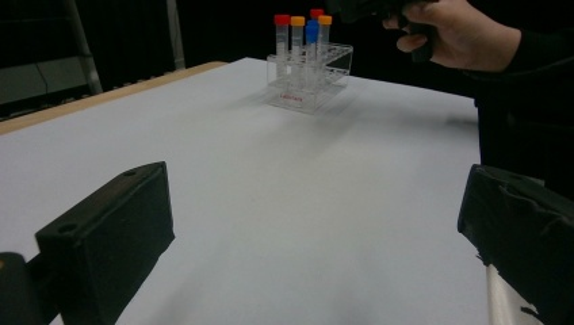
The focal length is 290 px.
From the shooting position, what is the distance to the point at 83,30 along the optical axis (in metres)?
1.488

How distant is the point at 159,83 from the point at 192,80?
0.084 metres

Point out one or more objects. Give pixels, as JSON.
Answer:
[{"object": "clear rack", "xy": [309, 75]}]

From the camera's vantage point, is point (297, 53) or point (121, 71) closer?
point (297, 53)

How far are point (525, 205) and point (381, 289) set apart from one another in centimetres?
14.2

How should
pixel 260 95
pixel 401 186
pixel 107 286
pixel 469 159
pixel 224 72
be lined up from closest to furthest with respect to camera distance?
1. pixel 107 286
2. pixel 401 186
3. pixel 469 159
4. pixel 260 95
5. pixel 224 72

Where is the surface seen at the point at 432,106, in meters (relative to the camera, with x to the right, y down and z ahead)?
(0.246, -0.094, 0.489)

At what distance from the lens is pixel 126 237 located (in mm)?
68

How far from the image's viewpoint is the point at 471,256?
21.6 cm

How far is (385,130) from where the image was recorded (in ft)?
1.305

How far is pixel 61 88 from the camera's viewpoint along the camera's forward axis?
153.8cm

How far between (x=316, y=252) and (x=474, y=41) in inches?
12.32

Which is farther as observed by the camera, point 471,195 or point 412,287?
point 412,287

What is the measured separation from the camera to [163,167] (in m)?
0.085

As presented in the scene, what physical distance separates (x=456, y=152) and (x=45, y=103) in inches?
88.23

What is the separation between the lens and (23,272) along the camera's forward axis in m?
0.050

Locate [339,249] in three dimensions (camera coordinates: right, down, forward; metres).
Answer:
(0.039, 0.064, 0.216)

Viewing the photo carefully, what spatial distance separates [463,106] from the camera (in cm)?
49.6
